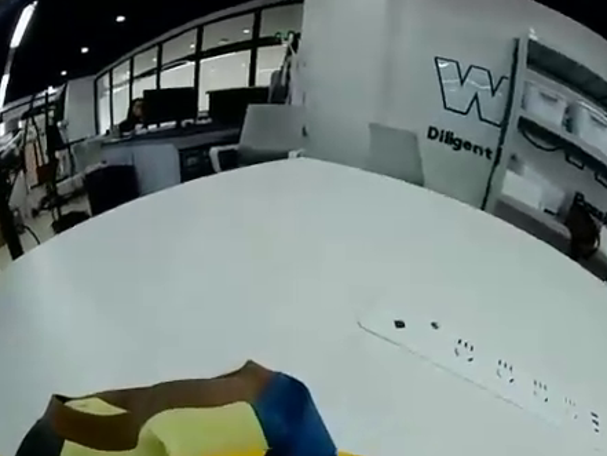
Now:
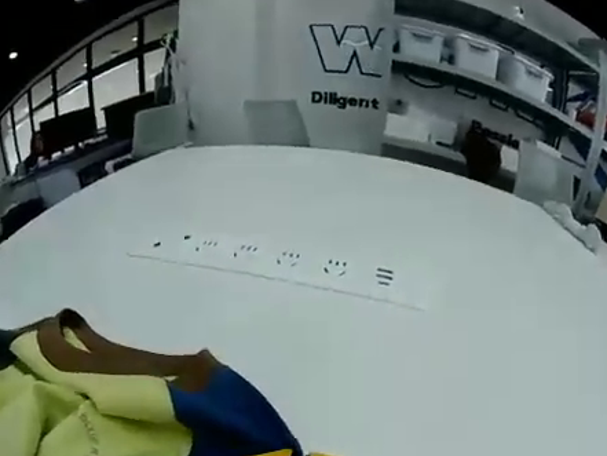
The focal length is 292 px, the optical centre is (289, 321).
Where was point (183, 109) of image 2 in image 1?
[299, 113]
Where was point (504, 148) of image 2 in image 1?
[604, 229]
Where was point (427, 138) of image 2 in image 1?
[538, 204]
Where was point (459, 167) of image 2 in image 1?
[563, 242]
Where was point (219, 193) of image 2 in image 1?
[422, 252]
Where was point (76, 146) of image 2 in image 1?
[178, 123]
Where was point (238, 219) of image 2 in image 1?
[470, 309]
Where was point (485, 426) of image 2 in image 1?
out of view
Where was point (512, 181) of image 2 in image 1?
out of view
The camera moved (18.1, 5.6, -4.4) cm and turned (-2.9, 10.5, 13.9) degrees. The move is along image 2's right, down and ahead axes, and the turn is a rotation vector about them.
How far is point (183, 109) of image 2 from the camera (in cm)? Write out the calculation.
Same point in image 1: (299, 113)
Lens distortion: too large to triangulate
Estimated depth ≈ 160.6 cm
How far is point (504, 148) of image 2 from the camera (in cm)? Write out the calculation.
Same point in image 1: (604, 229)
Lens distortion: too large to triangulate
Estimated depth ≈ 121.5 cm
